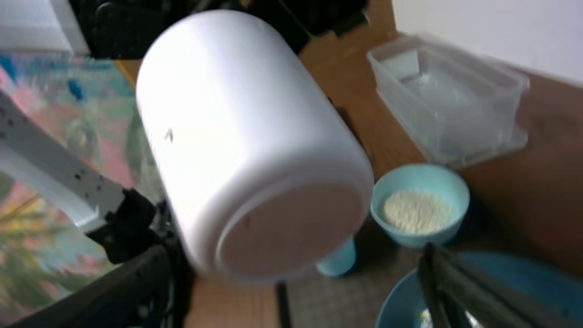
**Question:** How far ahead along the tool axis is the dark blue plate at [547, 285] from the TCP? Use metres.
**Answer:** Measured along the approach axis, the fingertips are short of the dark blue plate at [547, 285] by 0.127 metres.

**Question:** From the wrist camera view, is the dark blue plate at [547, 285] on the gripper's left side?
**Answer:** No.

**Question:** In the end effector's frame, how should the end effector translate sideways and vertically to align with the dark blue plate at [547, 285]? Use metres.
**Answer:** The sideways and vertical offset from the gripper's axis to the dark blue plate at [547, 285] is 0.236 metres to the right and 0.142 metres down.

